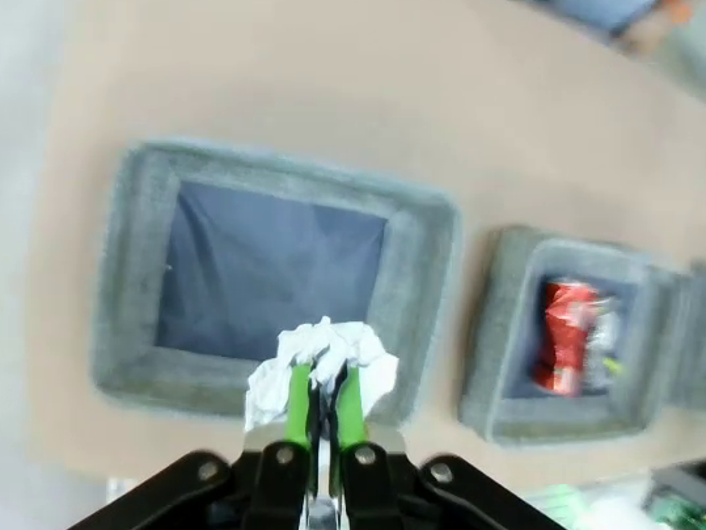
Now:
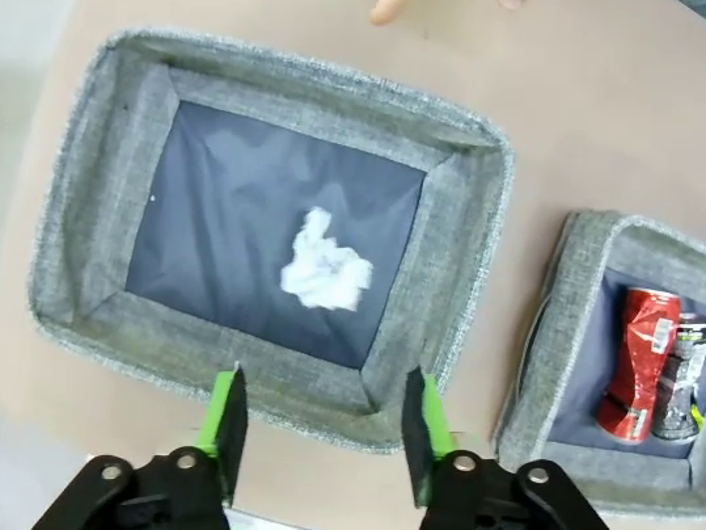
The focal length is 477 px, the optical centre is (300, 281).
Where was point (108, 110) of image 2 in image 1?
[127, 205]
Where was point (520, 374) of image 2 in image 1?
[470, 356]
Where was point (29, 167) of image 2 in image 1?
[39, 249]
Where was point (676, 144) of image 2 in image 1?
[578, 158]
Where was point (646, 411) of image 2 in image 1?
[567, 368]
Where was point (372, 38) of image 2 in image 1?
[332, 107]
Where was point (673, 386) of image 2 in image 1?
[586, 346]
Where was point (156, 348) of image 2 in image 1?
[191, 389]
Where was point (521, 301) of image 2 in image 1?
[464, 301]
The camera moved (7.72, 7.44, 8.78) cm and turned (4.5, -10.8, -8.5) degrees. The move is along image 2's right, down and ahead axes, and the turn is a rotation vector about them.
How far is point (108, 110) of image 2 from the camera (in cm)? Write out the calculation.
Same point in image 1: (127, 205)
Lens distortion: too large to triangulate
Depth: about 31.2 cm
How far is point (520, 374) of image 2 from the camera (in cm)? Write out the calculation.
Same point in image 1: (470, 356)
Lens distortion: too large to triangulate
Depth: about 34.3 cm
